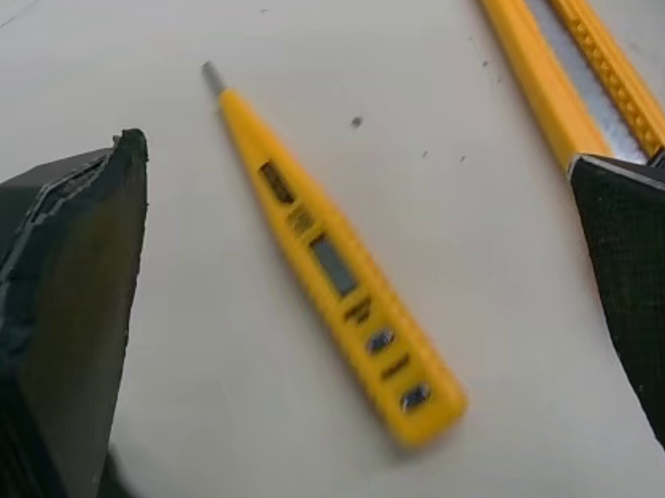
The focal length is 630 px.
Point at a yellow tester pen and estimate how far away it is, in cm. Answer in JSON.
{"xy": [417, 395], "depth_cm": 13.9}
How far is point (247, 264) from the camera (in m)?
0.166
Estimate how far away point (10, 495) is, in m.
0.062
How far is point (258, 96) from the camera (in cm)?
19.9
